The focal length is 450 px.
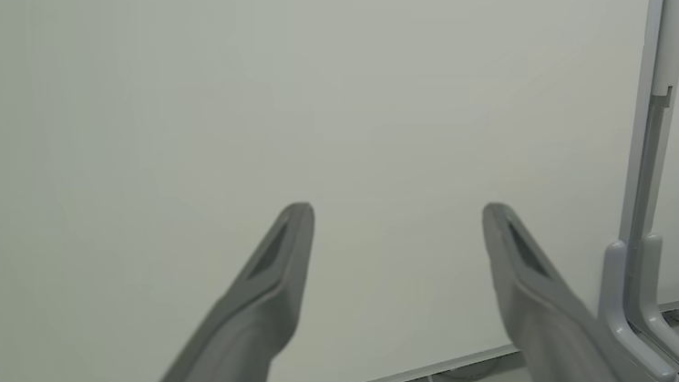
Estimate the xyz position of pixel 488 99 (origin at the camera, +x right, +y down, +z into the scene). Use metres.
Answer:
(0.208, -0.128, 0.594)

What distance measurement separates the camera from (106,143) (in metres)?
0.550

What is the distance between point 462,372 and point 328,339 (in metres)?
0.296

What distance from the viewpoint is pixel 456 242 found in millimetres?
661

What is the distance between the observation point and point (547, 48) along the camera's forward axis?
1.904ft

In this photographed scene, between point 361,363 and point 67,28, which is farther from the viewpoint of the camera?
point 361,363

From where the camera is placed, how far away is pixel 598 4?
56.8 centimetres

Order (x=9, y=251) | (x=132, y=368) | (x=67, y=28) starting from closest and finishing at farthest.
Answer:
(x=67, y=28) < (x=9, y=251) < (x=132, y=368)

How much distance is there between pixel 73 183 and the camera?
1.836 ft

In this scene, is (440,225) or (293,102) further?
(440,225)

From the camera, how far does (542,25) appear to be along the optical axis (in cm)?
56.9

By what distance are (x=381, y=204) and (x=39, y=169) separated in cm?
40.4

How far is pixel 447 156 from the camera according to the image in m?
0.612

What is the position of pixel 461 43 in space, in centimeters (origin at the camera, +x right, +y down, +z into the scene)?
(16.0, -19.5, 56.3)

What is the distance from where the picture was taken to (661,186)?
27.03 inches

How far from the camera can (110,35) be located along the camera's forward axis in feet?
1.686

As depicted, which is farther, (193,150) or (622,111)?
(622,111)

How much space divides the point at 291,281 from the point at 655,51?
2.472 ft

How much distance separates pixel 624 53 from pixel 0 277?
88.0 cm

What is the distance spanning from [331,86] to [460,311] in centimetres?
41.3

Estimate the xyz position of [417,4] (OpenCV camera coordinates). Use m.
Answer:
(0.098, -0.233, 0.541)

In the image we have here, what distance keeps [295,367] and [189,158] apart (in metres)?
0.350

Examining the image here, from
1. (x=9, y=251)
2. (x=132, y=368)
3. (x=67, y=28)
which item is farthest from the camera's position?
(x=132, y=368)
